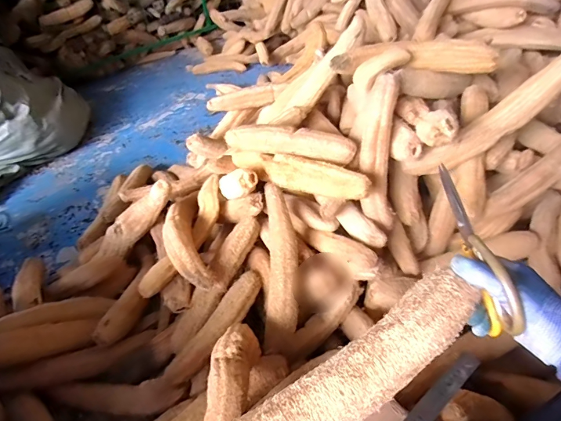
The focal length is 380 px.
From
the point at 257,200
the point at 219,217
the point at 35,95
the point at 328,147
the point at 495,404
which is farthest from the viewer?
the point at 35,95

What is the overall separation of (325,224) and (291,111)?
1.116 feet

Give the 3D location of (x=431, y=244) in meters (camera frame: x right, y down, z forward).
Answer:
(0.380, 0.085, 0.944)

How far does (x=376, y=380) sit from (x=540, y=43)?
61.53 inches

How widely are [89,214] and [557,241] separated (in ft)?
5.143

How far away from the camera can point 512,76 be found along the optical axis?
3.816 ft

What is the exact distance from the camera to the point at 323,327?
876mm

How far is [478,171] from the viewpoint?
910 millimetres

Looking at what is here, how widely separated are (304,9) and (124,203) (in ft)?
6.106

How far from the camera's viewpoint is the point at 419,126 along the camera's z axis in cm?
82.7

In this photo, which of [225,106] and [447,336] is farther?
[225,106]

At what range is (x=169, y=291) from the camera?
0.950m

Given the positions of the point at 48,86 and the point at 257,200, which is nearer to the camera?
the point at 257,200

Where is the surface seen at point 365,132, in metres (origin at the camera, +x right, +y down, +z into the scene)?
(0.200, -0.183, 0.883)

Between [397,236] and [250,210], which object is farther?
[250,210]

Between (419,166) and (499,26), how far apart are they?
970 millimetres

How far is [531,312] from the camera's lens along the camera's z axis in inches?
13.61

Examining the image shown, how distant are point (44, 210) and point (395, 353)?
1638 millimetres

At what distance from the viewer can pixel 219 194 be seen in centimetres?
110.9

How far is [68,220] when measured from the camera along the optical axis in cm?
149.8

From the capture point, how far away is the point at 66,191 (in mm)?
1649

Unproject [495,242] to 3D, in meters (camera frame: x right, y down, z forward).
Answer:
(0.553, 0.081, 0.969)

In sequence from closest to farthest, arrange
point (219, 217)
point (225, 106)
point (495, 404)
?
point (495, 404) → point (219, 217) → point (225, 106)
